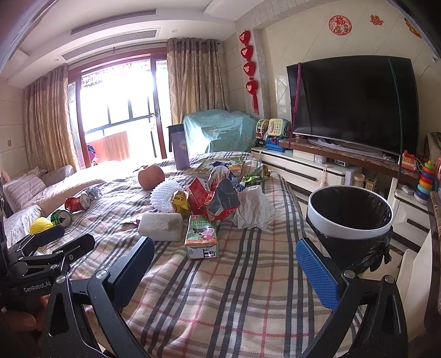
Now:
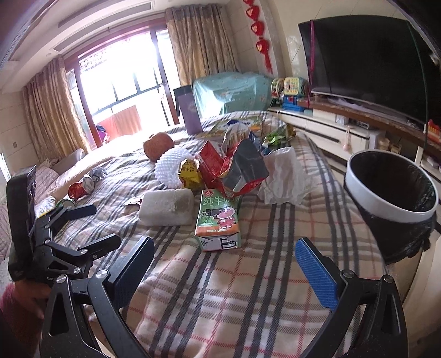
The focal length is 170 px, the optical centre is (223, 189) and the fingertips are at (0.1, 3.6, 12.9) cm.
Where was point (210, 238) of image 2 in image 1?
[195, 248]
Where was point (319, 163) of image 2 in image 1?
[286, 198]
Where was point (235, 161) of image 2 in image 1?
[216, 194]
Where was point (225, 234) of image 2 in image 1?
[207, 245]
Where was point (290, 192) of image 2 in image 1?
[257, 219]
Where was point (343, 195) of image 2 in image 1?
[302, 222]
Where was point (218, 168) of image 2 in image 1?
[203, 199]
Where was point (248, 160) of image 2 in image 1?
[227, 194]
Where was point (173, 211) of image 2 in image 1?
[166, 229]
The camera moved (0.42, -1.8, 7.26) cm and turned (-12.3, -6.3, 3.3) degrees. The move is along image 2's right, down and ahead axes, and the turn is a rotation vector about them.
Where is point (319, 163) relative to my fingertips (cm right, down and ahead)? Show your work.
Match in image 1: (286, 198)
Lens distortion: too large to triangulate
Estimated depth ≈ 27.3 cm
Right of the camera ≈ 17.5 cm
Down from the camera ≈ -4.7 cm
Offset = (right, down, depth) - fingertips = (17.5, -4.7, 27.3) - (0.1, 3.6, 12.9) = (17.4, -8.3, 14.4) cm
Between the fingers? no
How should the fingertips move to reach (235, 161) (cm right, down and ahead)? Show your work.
Match in image 1: (216, 194)
Lens distortion: small
Without the rotation = (216, 194) rotated by (12.3, 6.3, -3.3) degrees = (234, 157)
Shift in y = 157 - 161 = -4 px, too small to triangulate
Estimated depth ≈ 17.1 cm
Right of the camera = (x - centre x) * depth / focal length = (235 - 223) * 17.1 / 170 = 1.2 cm
Down from the camera = (y - centre y) * depth / focal length = (161 - 189) * 17.1 / 170 = -2.8 cm
Offset = (right, down, depth) - fingertips = (1.2, -2.8, 17.1) - (0.1, 3.6, 12.9) = (1.1, -6.4, 4.2) cm
Between the fingers? no
